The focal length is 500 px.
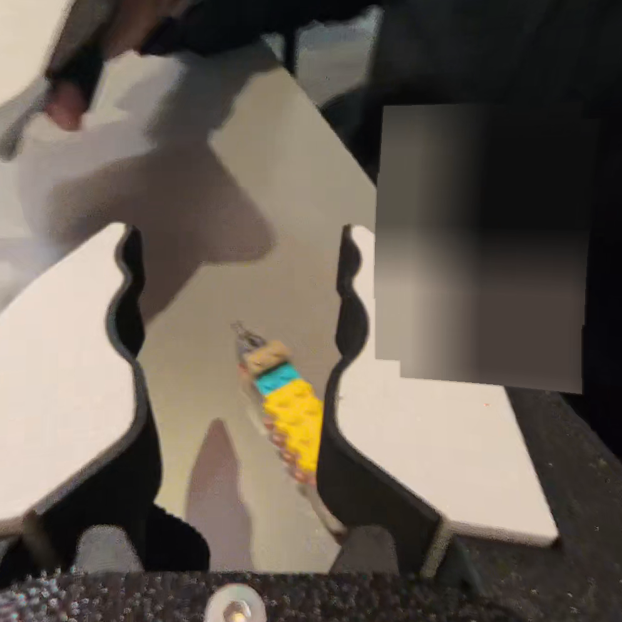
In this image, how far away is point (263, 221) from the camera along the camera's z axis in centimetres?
28.3

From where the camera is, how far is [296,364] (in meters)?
0.24

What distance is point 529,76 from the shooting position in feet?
0.82

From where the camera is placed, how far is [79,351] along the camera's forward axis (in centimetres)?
8.1

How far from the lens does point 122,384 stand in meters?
0.08

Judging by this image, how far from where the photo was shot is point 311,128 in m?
0.33

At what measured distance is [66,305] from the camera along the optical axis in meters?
0.09

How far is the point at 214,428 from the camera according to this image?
21.9cm

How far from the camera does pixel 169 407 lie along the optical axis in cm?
22.0
